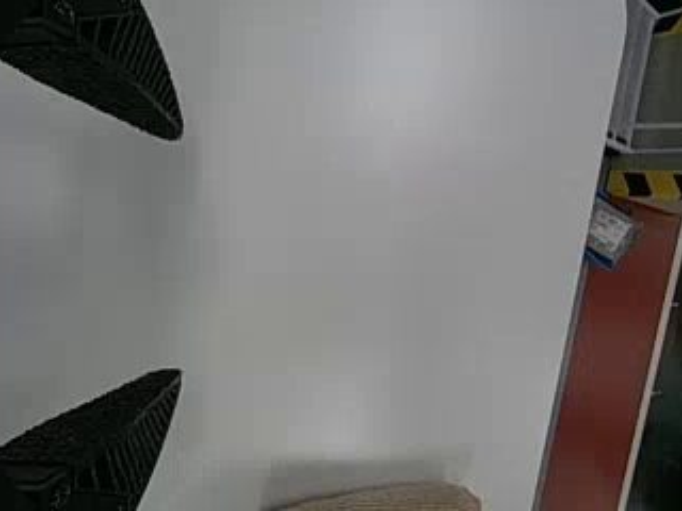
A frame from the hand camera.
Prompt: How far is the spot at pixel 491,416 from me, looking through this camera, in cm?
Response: 36.3 cm

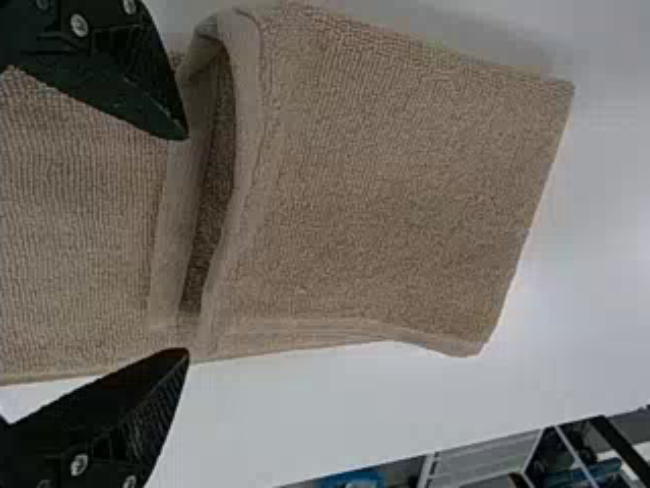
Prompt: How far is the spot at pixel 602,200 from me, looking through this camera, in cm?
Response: 28.2 cm

